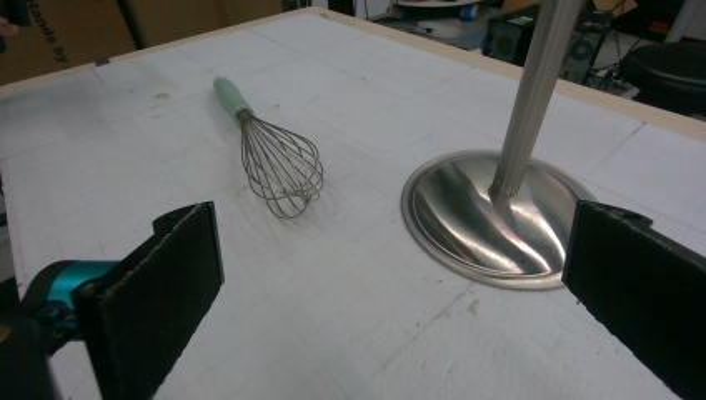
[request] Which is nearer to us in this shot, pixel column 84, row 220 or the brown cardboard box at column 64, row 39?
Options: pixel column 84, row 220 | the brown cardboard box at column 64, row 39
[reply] pixel column 84, row 220
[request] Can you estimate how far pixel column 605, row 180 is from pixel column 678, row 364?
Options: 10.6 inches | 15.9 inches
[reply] 10.6 inches
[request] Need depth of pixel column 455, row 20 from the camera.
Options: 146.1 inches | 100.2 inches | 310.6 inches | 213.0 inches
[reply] 100.2 inches
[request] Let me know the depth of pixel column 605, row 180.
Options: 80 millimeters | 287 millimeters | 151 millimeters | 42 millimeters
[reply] 287 millimeters
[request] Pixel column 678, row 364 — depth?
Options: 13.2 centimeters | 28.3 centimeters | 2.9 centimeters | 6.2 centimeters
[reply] 6.2 centimeters
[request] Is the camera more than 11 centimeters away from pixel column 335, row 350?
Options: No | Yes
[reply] Yes
